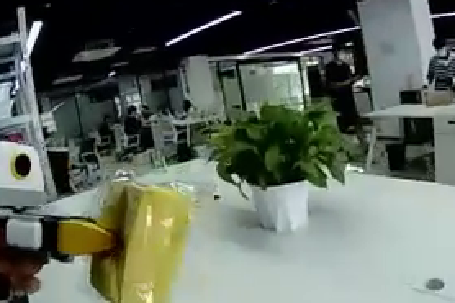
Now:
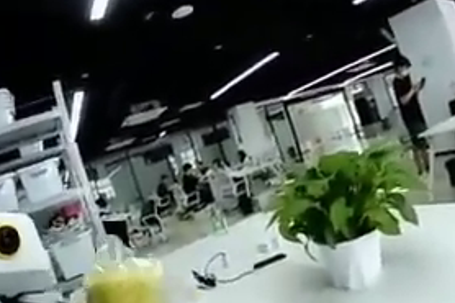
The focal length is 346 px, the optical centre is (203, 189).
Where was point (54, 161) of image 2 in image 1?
[7, 85]
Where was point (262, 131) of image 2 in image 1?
[211, 85]
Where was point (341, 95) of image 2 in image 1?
[295, 64]
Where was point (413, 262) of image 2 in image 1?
[338, 217]
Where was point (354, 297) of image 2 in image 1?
[279, 238]
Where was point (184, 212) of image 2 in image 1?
[123, 153]
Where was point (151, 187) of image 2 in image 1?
[93, 125]
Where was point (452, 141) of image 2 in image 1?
[396, 128]
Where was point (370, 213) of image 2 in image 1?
[301, 164]
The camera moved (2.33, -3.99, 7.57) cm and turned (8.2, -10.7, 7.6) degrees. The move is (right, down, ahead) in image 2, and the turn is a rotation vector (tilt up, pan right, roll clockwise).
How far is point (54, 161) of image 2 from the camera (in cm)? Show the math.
Match in image 1: (7, 85)
Lens distortion: too large to triangulate
Depth ≈ 212.0 cm
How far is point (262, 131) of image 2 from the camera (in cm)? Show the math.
Match in image 1: (211, 85)
Lens distortion: small
Without the rotation = (211, 85) rotated by (-8.2, 10.7, -7.6) degrees = (265, 131)
Parallax in x = 265 - 262 = 3 px, too small to triangulate
Depth ≈ 576.2 cm
